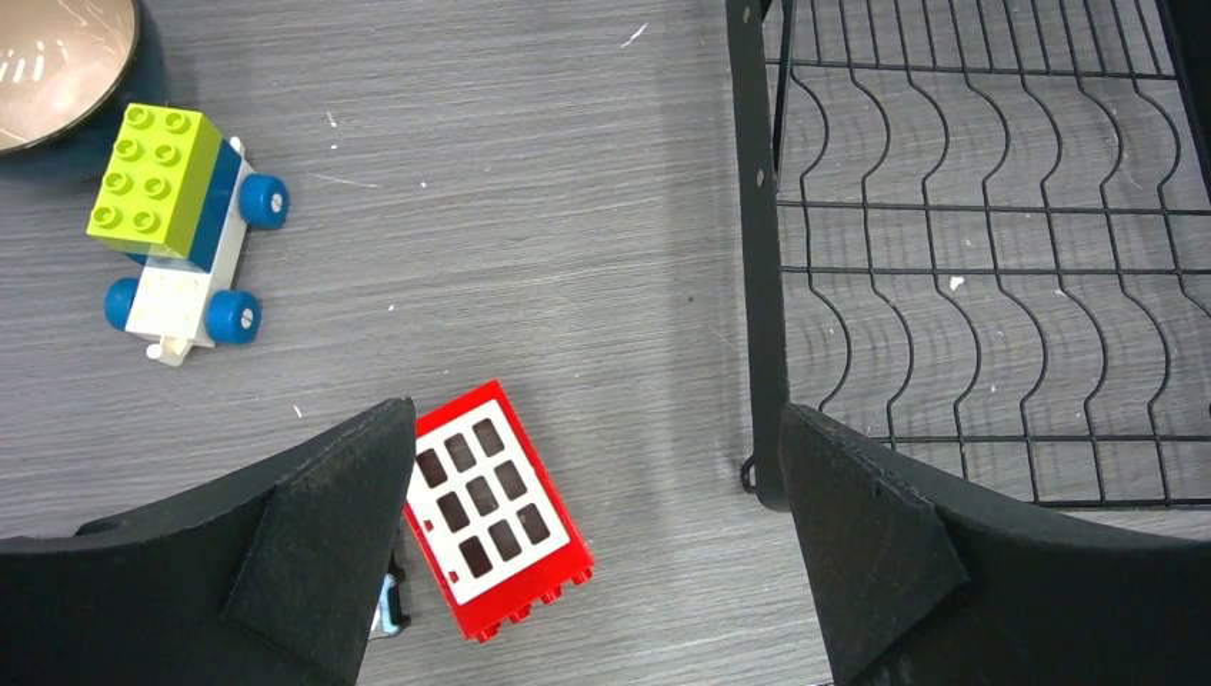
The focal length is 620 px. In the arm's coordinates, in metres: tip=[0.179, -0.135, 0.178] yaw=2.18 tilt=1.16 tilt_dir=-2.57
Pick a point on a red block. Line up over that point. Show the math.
Red block: pixel (493, 506)
Where the gripper would land: (569, 475)
Error right in the picture ~ -0.034 m
Error up in the picture ~ -0.016 m
Picture right, in the arm's axes = (cos(yaw), sin(yaw)) = (cos(2.18), sin(2.18)) = (-0.572, 0.820)
Picture up, in the arm's axes = (-sin(yaw), cos(yaw)) = (-0.820, -0.572)
Move = error right * picture right + error up * picture up = -0.034 * (-0.572, 0.820) + (-0.016) * (-0.820, -0.572) = (0.033, -0.019) m
Target = tip + move = (0.179, -0.135) + (0.033, -0.019) = (0.212, -0.154) m
Length of the move = sqrt(0.033**2 + (-0.019)**2) = 0.038 m
Already lined up (within 0.02 m)? 0.038 >= 0.02, so no
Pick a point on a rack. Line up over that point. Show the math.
Rack: pixel (757, 257)
Where the gripper would land: (569, 475)
Error right in the picture ~ 0.085 m
Error up in the picture ~ 0.096 m
Picture right, in the arm's axes = (cos(yaw), sin(yaw)) = (cos(2.18), sin(2.18)) = (-0.572, 0.820)
Picture up, in the arm's axes = (-sin(yaw), cos(yaw)) = (-0.820, -0.572)
Move = error right * picture right + error up * picture up = 0.085 * (-0.572, 0.820) + 0.096 * (-0.820, -0.572) = (-0.127, 0.015) m
Target = tip + move = (0.179, -0.135) + (-0.127, 0.015) = (0.052, -0.120) m
Length of the move = sqrt((-0.127)**2 + 0.015**2) = 0.128 m
Already lined up (within 0.02 m)? 0.128 >= 0.02, so no
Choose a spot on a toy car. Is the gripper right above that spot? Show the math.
Toy car: pixel (179, 237)
Where the gripper would land: (569, 475)
Error right in the picture ~ -0.175 m
Error up in the picture ~ 0.097 m
Picture right, in the arm's axes = (cos(yaw), sin(yaw)) = (cos(2.18), sin(2.18)) = (-0.572, 0.820)
Picture up, in the arm's axes = (-sin(yaw), cos(yaw)) = (-0.820, -0.572)
Move = error right * picture right + error up * picture up = -0.175 * (-0.572, 0.820) + 0.097 * (-0.820, -0.572) = (0.021, -0.199) m
Target = tip + move = (0.179, -0.135) + (0.021, -0.199) = (0.200, -0.334) m
Length of the move = sqrt(0.021**2 + (-0.199)**2) = 0.200 m
Lined up (within 0.02 m)? 0.200 >= 0.02, so no
